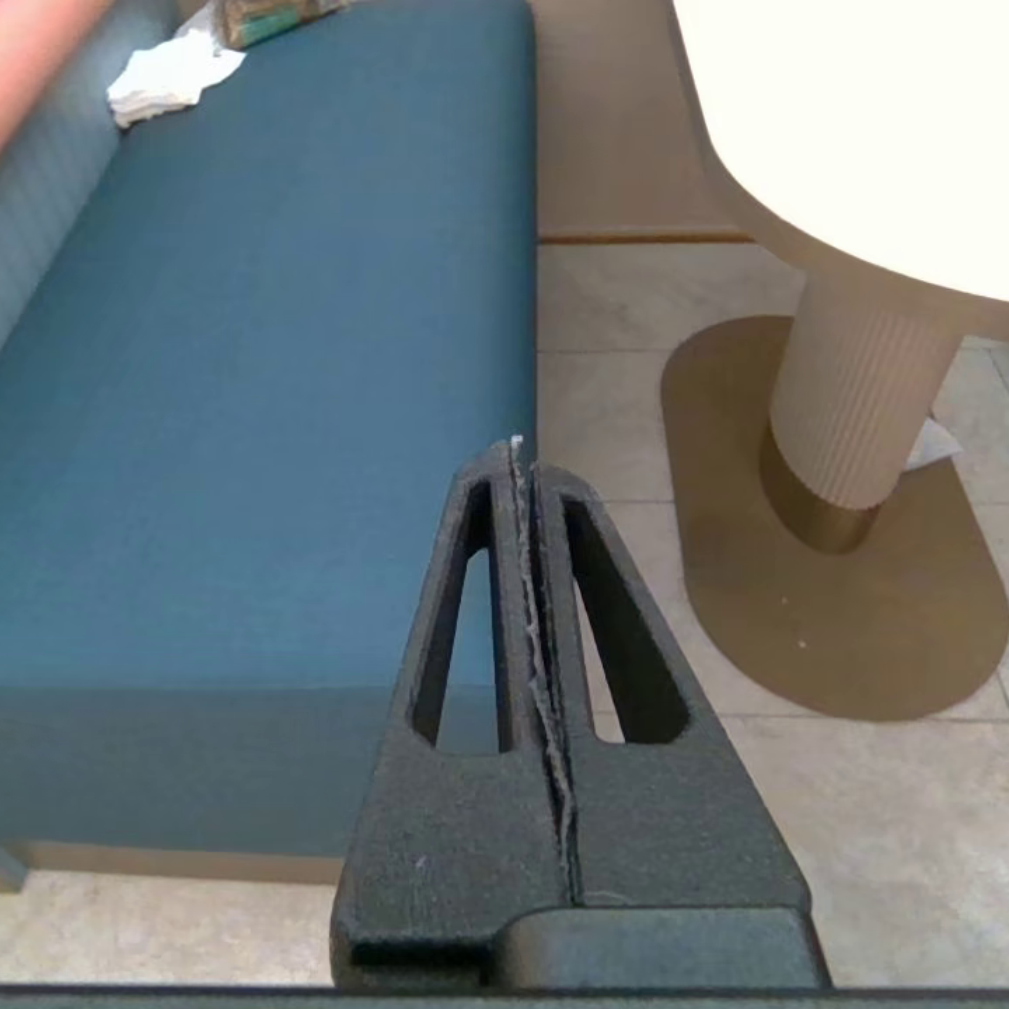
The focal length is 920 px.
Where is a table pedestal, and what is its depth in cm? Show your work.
Location: (844, 586)
Opposite edges: (797, 317), (869, 717)
Size in pixels = √((869 - 797)² + (717 - 317)²) = 406 px
Actual size ≈ 46.0 cm
Distance from the camera = focal length × actual size / size in pixels = 920 × 46.0 / 406 = 104.2 cm
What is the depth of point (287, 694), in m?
0.59
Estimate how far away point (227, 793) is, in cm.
73.2
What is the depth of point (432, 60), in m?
1.14
